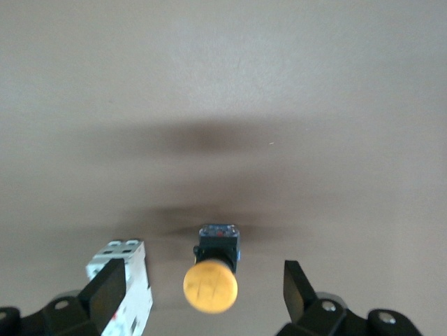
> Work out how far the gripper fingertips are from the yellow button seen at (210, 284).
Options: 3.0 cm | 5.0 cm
3.0 cm
